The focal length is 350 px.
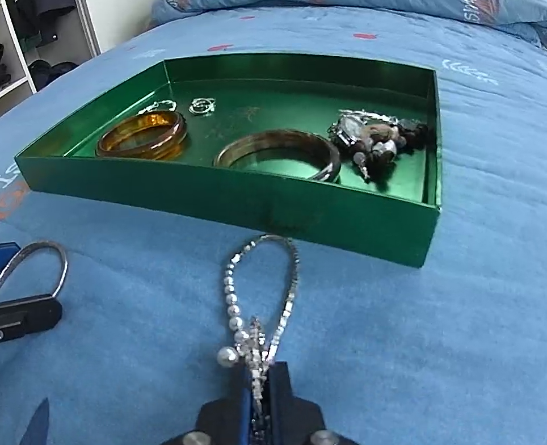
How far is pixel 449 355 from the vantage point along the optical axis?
114 millimetres

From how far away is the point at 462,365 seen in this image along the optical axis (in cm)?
10.9

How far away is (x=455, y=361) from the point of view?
111mm

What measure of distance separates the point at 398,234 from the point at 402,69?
0.218 metres

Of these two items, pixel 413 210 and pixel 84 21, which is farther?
pixel 84 21

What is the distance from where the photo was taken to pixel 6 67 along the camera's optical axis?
103.1 centimetres

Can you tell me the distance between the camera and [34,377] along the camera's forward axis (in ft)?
0.388

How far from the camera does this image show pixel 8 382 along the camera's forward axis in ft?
0.383

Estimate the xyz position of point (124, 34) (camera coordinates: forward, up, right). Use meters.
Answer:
(1.376, 0.920, -0.678)

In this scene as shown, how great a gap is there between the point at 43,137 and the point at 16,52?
126.2cm

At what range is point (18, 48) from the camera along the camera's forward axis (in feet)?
3.219

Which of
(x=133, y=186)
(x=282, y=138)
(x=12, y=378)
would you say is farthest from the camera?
(x=282, y=138)

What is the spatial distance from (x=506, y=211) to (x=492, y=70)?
40.6cm

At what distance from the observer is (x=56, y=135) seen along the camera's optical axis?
10.35 inches

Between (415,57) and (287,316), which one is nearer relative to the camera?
(287,316)

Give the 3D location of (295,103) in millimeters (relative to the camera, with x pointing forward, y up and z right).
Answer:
(294, 105, 20)

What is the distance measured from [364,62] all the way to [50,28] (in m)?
1.578
